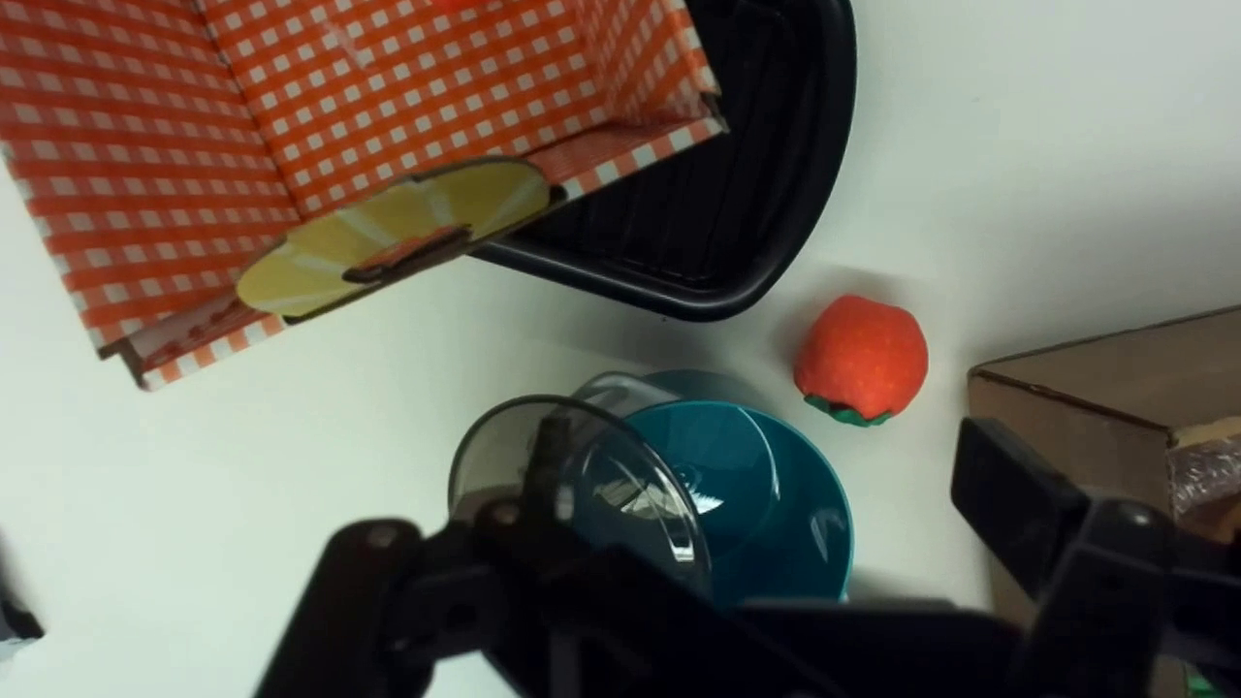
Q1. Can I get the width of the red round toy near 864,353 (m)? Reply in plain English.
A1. A gripper closing on the red round toy near 864,353 needs an opening of about 0.051 m.

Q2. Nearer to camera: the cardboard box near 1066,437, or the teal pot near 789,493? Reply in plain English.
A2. Out of the cardboard box near 1066,437 and the teal pot near 789,493, closest to the camera is the cardboard box.

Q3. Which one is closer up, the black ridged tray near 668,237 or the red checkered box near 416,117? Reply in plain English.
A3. Between the black ridged tray near 668,237 and the red checkered box near 416,117, the lens is nearest to the red checkered box.

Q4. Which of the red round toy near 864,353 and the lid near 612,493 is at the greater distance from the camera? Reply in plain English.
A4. Between the red round toy near 864,353 and the lid near 612,493, the one lying at greater depth is the red round toy.

